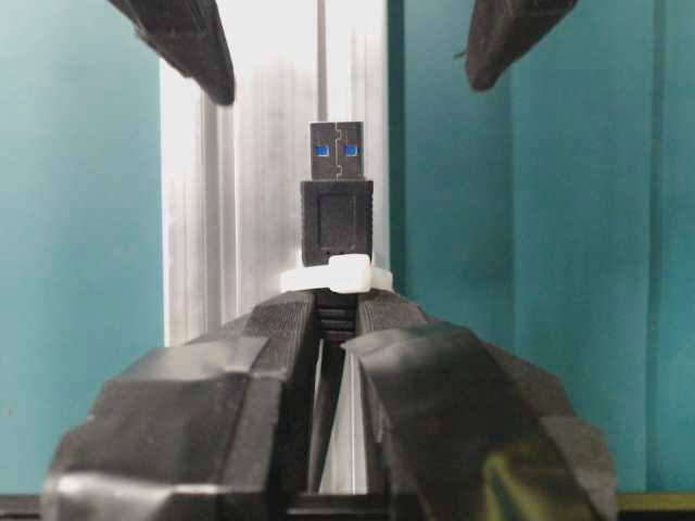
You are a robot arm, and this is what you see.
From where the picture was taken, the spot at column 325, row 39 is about 0.206 meters away.
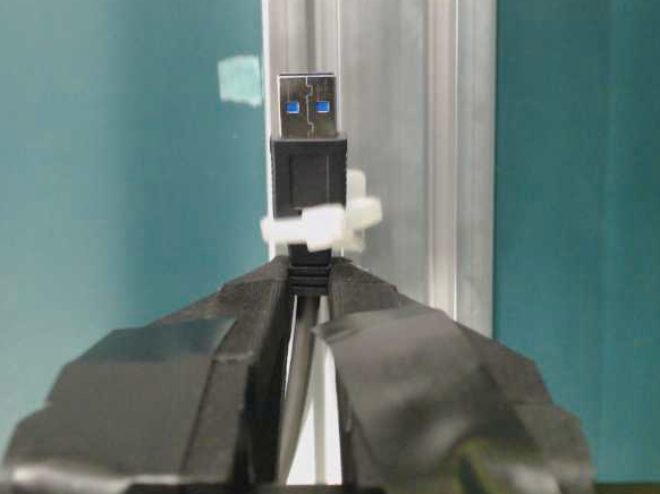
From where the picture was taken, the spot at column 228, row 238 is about 0.218 meters away.
